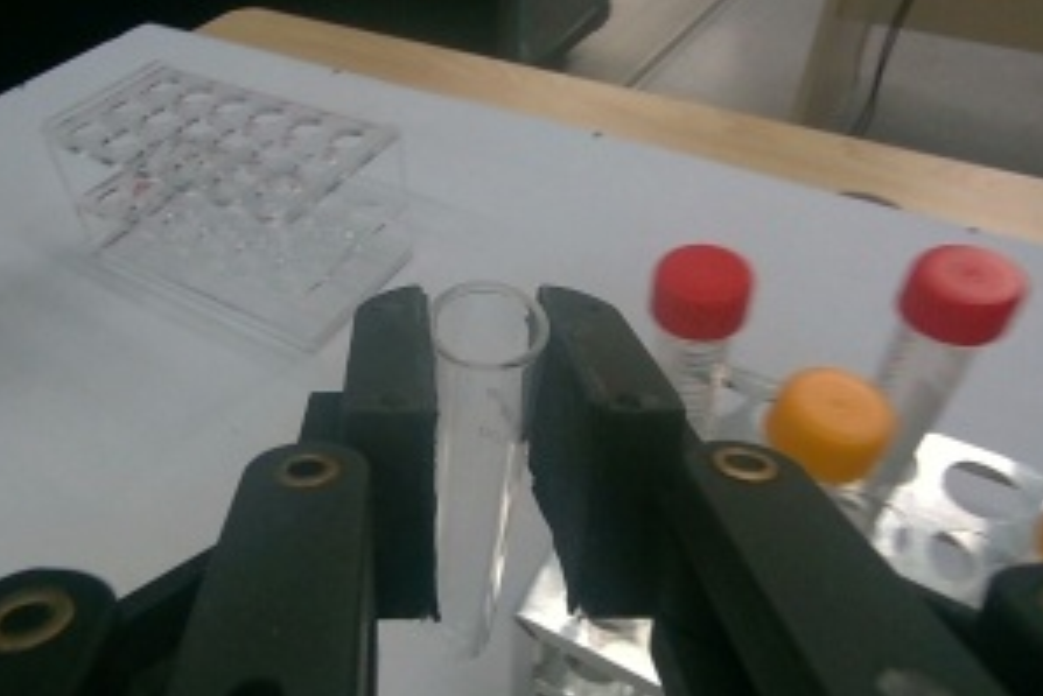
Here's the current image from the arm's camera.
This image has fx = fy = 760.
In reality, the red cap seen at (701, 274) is 2 centimetres wide.
